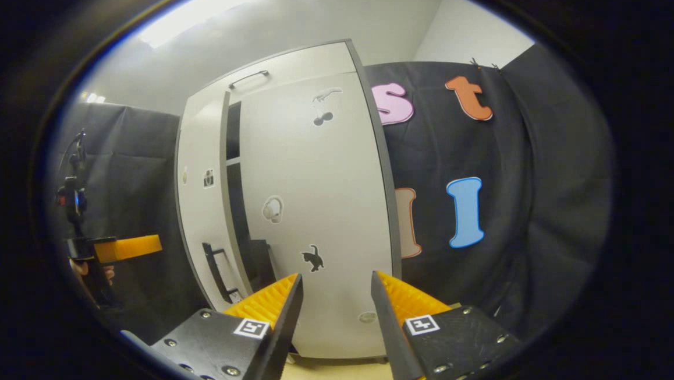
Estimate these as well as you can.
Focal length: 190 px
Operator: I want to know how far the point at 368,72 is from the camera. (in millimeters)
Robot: ~682 mm
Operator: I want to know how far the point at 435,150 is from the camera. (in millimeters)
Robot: ~577 mm
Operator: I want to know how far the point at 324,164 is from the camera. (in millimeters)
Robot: ~314 mm
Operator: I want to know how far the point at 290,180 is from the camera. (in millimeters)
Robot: ~325 mm
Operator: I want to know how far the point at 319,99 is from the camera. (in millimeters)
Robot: ~317 mm
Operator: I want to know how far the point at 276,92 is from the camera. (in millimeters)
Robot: ~332 mm
